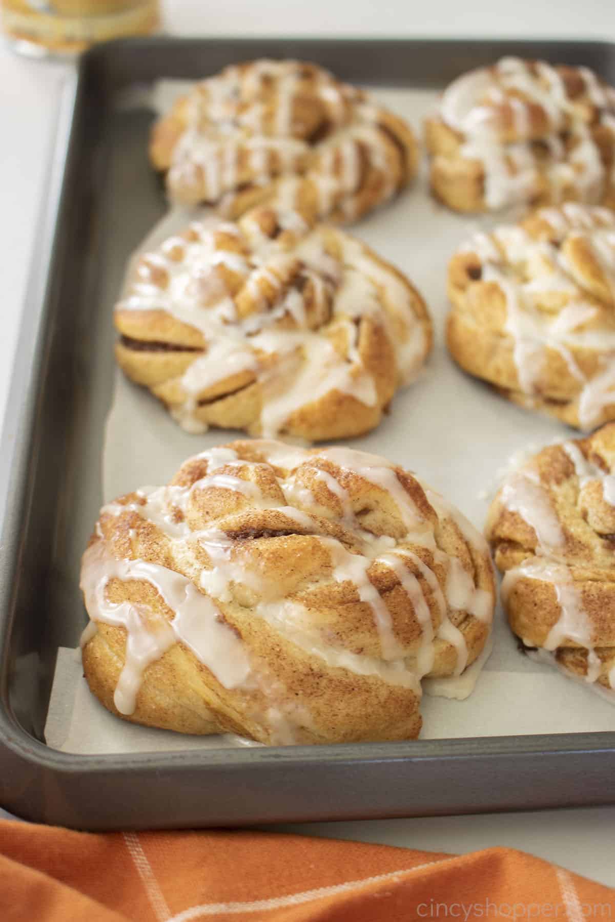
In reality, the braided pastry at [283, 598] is 11.0 centimeters wide.
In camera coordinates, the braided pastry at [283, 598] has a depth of 41.2 centimeters.
